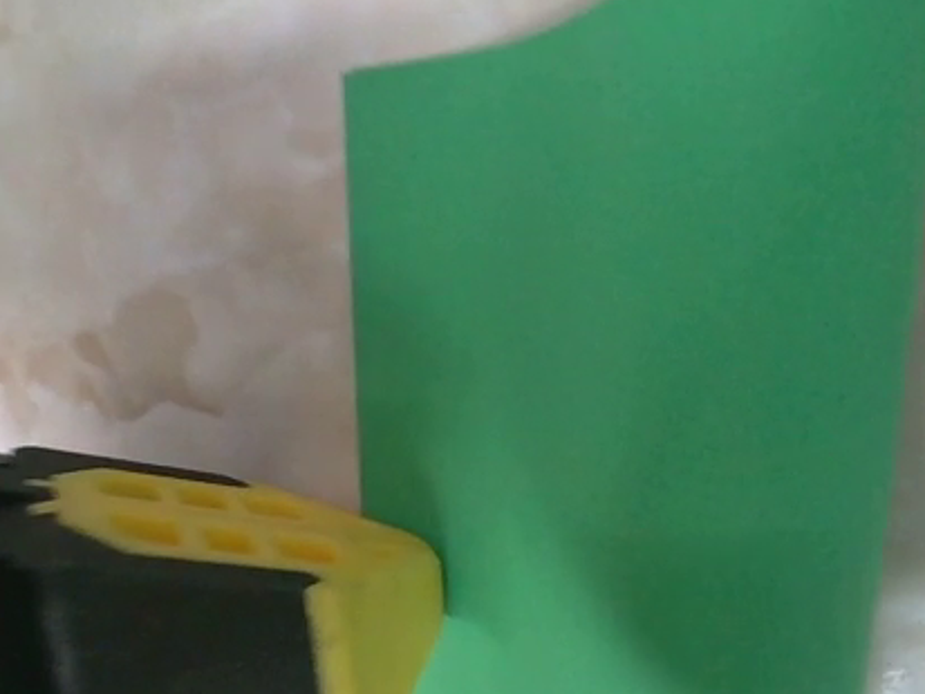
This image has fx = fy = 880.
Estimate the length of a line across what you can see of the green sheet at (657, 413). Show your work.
Physical size ≈ 8.0 cm
Edge pixels: (360, 382), (894, 438)
Size in the image = sqrt((894 - 360)^2 + (438 - 382)^2) = 537 px
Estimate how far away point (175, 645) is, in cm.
10.6
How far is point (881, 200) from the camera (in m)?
0.099
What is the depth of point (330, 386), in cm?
15.5
